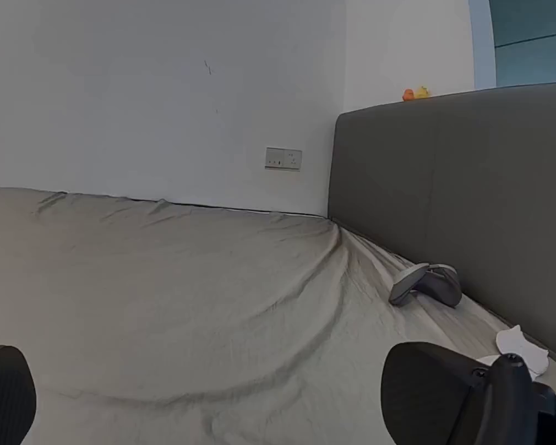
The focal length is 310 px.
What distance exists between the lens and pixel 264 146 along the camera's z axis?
1.439m

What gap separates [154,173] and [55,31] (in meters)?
0.888

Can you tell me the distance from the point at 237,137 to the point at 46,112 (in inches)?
36.89

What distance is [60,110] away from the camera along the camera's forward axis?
3.722 feet

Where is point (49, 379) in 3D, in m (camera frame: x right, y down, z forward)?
(-0.262, 0.201, 0.278)

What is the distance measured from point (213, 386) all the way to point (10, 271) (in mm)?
497

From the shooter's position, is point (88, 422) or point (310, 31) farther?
point (310, 31)

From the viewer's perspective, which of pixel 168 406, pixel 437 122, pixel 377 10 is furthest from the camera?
pixel 377 10

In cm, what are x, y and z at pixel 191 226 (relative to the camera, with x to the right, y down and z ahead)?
(-29.8, 1.4, 105.7)

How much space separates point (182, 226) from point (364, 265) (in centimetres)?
60.7

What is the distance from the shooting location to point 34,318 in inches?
14.70

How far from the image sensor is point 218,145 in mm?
1382

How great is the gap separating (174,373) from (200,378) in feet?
0.114

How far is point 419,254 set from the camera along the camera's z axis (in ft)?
2.862

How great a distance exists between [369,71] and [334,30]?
353 mm

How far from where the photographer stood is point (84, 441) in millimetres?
219

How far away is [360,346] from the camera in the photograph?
19.34 inches

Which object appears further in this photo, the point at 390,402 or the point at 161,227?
the point at 161,227

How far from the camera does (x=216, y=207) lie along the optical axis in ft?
4.722

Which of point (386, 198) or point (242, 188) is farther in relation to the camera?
point (242, 188)

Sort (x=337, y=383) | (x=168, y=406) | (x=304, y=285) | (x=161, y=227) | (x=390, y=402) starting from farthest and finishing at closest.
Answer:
(x=161, y=227) → (x=304, y=285) → (x=337, y=383) → (x=168, y=406) → (x=390, y=402)

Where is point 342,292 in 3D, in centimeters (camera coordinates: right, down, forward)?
(14.6, 15.5, 68.6)

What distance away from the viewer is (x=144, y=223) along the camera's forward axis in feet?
3.221
